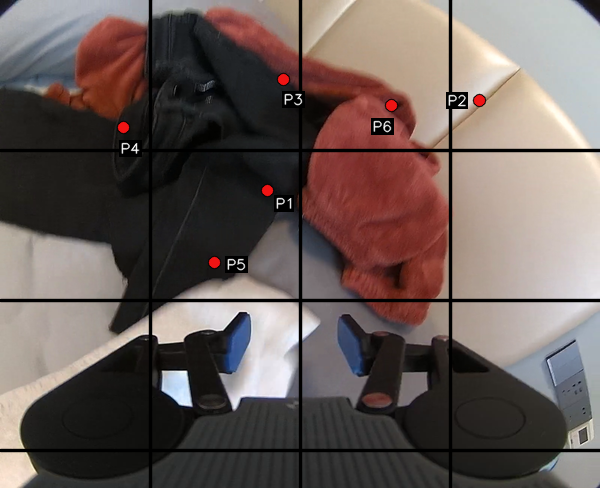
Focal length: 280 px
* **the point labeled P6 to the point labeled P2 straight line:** 10.9in
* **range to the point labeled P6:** 11.3in
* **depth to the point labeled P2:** 15.3in
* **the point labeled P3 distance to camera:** 11.5in
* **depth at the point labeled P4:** 10.3in
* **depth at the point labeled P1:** 10.7in
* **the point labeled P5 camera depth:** 10.4in
